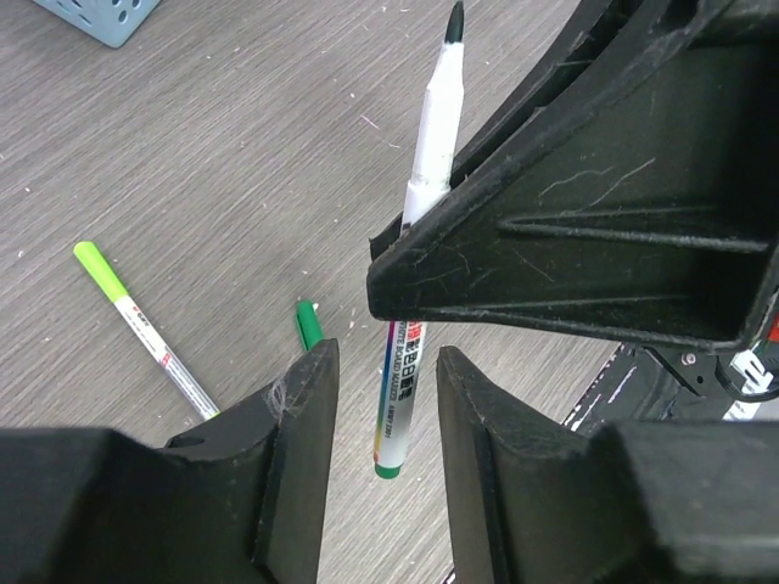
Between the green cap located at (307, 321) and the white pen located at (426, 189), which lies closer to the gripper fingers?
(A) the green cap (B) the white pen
(B) the white pen

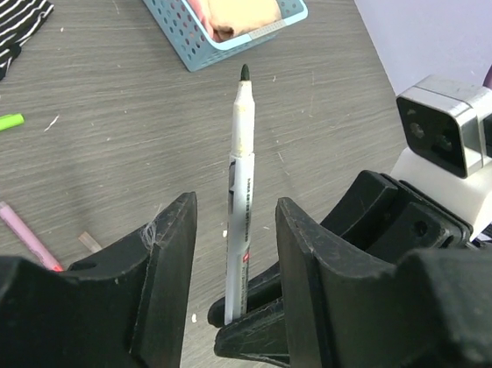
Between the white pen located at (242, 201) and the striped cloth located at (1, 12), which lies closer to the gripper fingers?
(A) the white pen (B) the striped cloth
(A) the white pen

